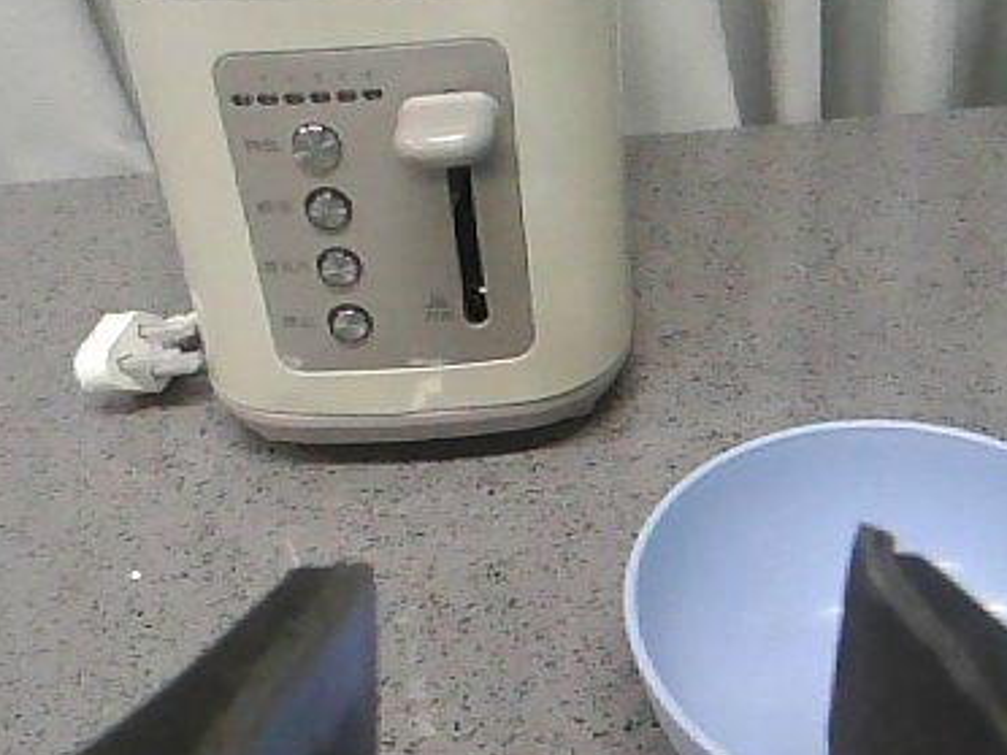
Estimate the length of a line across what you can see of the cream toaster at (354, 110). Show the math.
Physical size ≈ 14.1 cm
Endpoints: (144, 123), (614, 94)
Apparent size = √((614 - 144)² + (123 - 94)²) = 471 px
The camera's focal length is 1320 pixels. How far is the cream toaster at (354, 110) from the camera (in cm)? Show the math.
Depth = focal length × physical size / apparent size = 1320 × 14.1 / 471 = 39.5 cm
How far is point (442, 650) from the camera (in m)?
0.389
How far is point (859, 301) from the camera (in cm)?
53.1
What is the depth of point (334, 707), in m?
0.099
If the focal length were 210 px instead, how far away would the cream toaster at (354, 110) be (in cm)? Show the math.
Depth = focal length × physical size / apparent size = 210 × 14.1 / 471 = 6.3 cm
